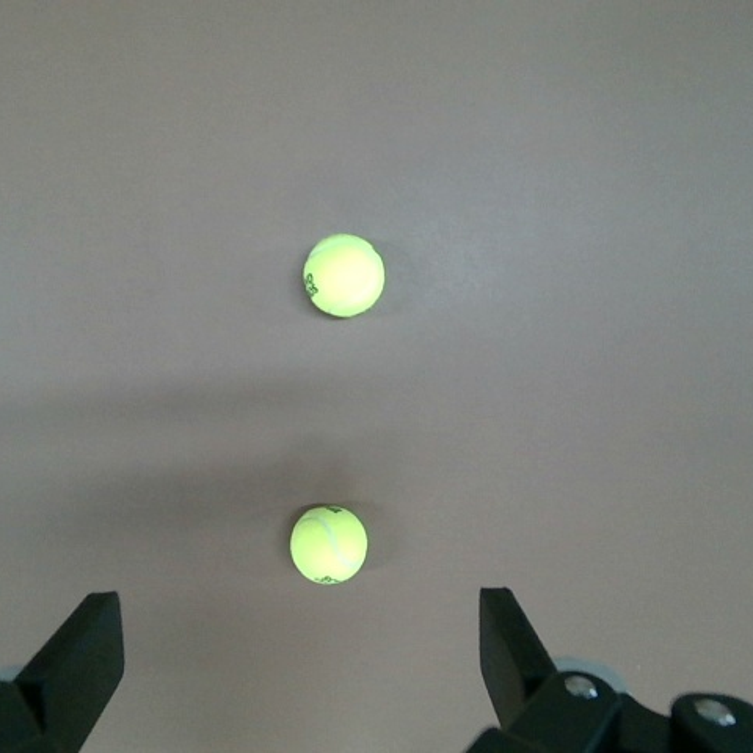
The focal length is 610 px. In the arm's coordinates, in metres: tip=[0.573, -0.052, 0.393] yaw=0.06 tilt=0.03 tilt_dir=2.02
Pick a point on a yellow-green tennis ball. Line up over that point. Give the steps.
Yellow-green tennis ball: at (342, 273)
Going straight down, the gripper lands at: (330, 408)
Offset right in the picture: about 0.012 m
Offset up in the picture: about 0.115 m
Picture right, in the arm's axes = (cos(yaw), sin(yaw)) = (cos(0.06), sin(0.06)) = (0.998, 0.060)
Picture up, in the arm's axes = (-sin(yaw), cos(yaw)) = (-0.060, 0.998)
Move = offset right * picture right + offset up * picture up = 0.012 * (0.998, 0.060) + 0.115 * (-0.060, 0.998) = (0.005, 0.115) m
Target = tip + move = (0.573, -0.052) + (0.005, 0.115) = (0.578, 0.063) m
Distance to move = sqrt(0.005^2 + 0.115^2) = 0.115 m
Lined up before moving (within 0.02 m)? 0.115 >= 0.02, so no
